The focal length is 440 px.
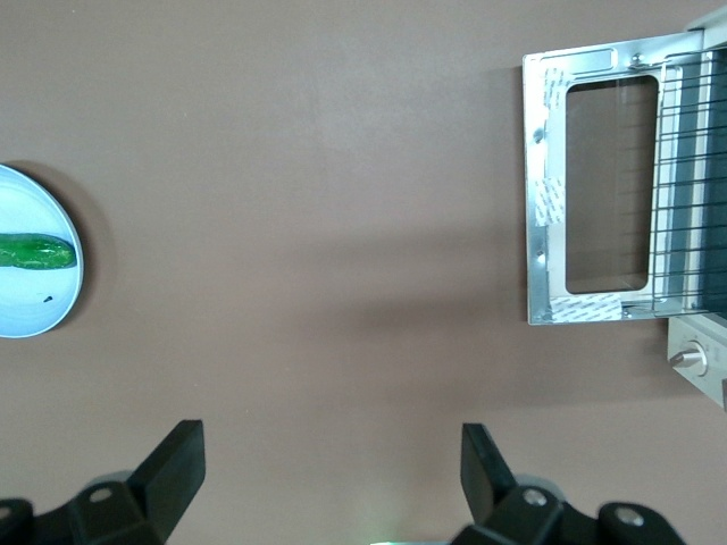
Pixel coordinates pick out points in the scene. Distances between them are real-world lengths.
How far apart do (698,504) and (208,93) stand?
0.818 m

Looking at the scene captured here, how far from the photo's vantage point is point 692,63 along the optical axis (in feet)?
1.366

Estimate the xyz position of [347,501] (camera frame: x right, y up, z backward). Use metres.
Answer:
(-0.031, -0.330, -0.630)

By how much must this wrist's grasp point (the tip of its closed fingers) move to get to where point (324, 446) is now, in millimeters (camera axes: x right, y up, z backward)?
(-52, -189, -454)

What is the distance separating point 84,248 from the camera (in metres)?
0.561

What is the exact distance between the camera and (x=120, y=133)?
1.705 ft

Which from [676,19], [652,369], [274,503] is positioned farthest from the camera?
[274,503]

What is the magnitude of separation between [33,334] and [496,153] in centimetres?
63.8

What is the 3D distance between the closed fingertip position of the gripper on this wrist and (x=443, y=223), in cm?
39.2

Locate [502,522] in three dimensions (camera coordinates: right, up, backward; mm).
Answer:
(27, -50, -86)

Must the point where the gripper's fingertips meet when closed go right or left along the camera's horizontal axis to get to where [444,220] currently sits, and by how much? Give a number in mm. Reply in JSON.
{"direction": "right", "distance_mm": 99}

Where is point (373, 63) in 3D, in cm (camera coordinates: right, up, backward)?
(0.5, 23.1, -47.8)

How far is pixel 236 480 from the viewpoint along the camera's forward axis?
0.635 meters

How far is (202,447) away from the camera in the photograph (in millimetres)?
136

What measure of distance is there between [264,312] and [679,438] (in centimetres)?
56.4

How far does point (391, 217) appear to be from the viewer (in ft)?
1.708

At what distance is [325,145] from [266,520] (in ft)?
1.797

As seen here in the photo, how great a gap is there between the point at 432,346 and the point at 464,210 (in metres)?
0.176

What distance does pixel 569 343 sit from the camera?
0.544 metres

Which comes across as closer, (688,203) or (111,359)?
(688,203)

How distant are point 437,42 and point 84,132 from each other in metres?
0.428

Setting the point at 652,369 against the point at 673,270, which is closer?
the point at 673,270

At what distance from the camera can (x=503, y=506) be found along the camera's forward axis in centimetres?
9.2

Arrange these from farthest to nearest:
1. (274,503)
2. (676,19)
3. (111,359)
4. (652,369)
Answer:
(274,503)
(111,359)
(652,369)
(676,19)

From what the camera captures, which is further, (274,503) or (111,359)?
(274,503)

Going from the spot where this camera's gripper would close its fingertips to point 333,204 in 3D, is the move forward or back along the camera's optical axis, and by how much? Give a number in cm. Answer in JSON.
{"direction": "forward", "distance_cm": 36.7}

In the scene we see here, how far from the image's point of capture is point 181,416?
615 millimetres
